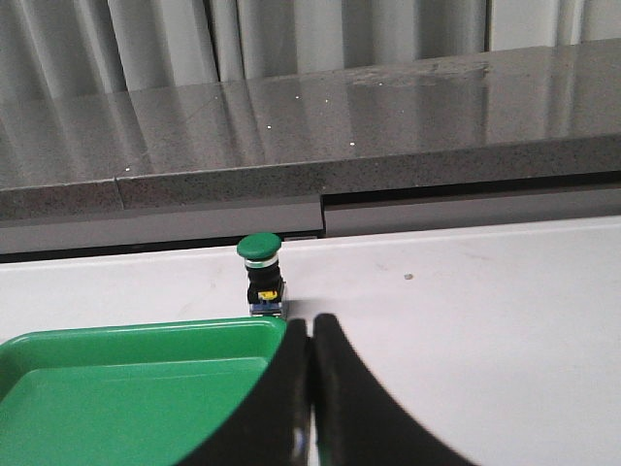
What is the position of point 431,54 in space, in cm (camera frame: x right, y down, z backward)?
(28.5, -38.3, -110.4)

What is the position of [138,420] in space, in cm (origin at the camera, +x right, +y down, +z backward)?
(-12.2, 14.4, -34.8)

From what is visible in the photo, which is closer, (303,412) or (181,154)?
(303,412)

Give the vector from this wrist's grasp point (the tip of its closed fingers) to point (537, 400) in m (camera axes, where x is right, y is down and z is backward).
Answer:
(0.152, 0.088, -0.208)

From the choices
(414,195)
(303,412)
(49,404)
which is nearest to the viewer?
(303,412)

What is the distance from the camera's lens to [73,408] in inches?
14.44

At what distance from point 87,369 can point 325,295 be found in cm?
21.6

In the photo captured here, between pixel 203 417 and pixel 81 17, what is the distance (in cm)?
104.8

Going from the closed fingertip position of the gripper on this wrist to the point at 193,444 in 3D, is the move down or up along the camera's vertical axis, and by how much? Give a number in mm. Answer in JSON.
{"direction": "down", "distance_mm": 117}

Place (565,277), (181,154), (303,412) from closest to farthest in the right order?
(303,412)
(565,277)
(181,154)

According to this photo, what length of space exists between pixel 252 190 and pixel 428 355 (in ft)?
0.86

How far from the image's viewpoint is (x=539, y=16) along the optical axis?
1.02 meters

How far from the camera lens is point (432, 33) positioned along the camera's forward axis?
3.559 ft

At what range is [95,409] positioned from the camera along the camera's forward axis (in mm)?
363

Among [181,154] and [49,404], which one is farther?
[181,154]

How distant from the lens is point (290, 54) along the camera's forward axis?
112.0cm

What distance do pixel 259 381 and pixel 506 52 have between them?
107.9cm

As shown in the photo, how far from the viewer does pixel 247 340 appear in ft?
1.28

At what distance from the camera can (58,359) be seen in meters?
0.41

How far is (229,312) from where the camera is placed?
454 millimetres

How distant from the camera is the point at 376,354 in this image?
1.247ft

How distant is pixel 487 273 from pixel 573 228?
0.438 ft

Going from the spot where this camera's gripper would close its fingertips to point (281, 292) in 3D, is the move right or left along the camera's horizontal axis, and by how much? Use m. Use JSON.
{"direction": "left", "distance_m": 0.025}

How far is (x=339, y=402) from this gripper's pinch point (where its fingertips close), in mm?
40

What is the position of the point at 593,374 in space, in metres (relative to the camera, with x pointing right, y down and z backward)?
(0.201, 0.107, -0.339)

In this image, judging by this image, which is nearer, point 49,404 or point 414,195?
point 49,404

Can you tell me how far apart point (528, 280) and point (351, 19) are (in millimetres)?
797
